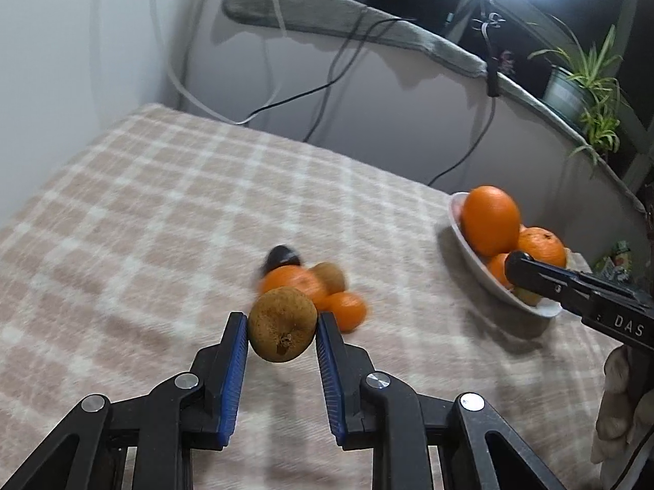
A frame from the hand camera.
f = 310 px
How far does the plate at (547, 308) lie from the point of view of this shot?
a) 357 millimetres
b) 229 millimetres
b)
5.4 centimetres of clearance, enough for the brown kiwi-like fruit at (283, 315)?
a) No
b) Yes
b)
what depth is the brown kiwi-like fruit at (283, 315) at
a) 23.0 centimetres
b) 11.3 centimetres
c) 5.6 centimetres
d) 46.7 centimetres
b)
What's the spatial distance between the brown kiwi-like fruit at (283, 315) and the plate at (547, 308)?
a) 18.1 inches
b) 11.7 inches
b)
